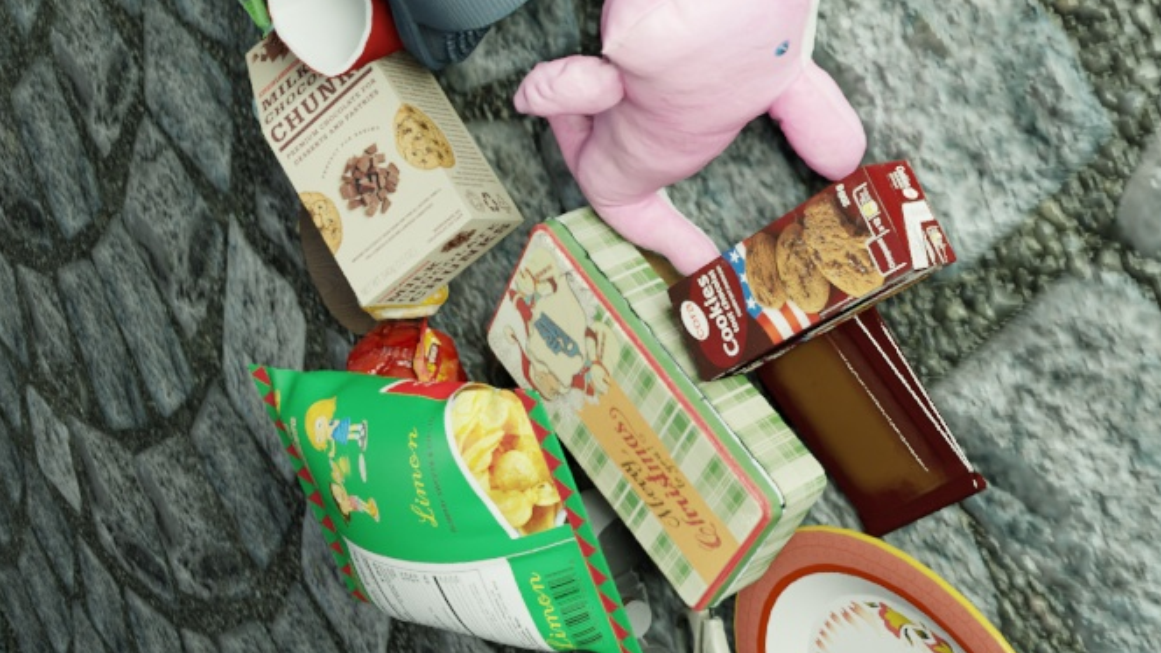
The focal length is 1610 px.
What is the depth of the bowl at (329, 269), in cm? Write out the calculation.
Edge pixels: (300, 209), (374, 327)
Real span ≈ 10.4 cm
Span in pixels = √((374 - 300)² + (327 - 209)²) = 139 px
Depth = focal length × real span / span in pixels = 1610 × 10.4 / 139 = 120.5 cm
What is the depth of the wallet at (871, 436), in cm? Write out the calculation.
Edge pixels: (812, 337), (925, 516)
Real span ≈ 10.5 cm
Span in pixels = √((925 - 812)² + (516 - 337)²) = 212 px
Depth = focal length × real span / span in pixels = 1610 × 10.5 / 212 = 79.7 cm
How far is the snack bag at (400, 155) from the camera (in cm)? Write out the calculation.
Edge pixels: (273, 34), (425, 300)
Real span ≈ 19.9 cm
Span in pixels = √((425 - 273)² + (300 - 34)²) = 306 px
Depth = focal length × real span / span in pixels = 1610 × 19.9 / 306 = 104.7 cm
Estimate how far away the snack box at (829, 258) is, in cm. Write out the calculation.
Edge pixels: (685, 332), (926, 201)
Real span ≈ 13.1 cm
Span in pixels = √((926 - 685)² + (332 - 201)²) = 274 px
Depth = focal length × real span / span in pixels = 1610 × 13.1 / 274 = 77.0 cm
